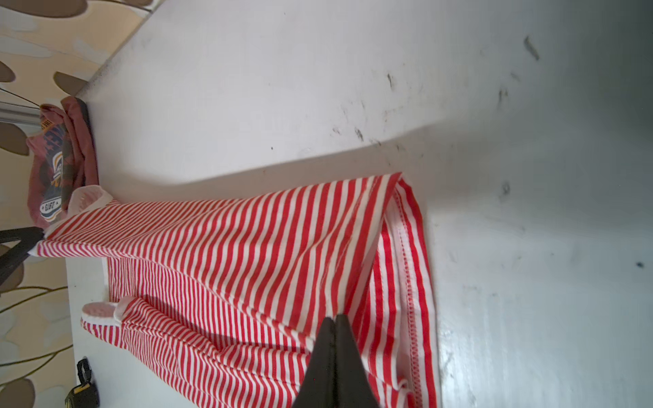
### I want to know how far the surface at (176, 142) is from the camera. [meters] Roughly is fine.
0.28 meters

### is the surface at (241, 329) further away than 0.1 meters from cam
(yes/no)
yes

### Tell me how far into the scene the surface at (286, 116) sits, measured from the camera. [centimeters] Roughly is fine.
19 centimeters

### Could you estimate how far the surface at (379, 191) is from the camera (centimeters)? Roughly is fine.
14 centimeters

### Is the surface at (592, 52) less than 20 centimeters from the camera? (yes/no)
yes

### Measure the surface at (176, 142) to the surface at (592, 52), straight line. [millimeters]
353 millimeters

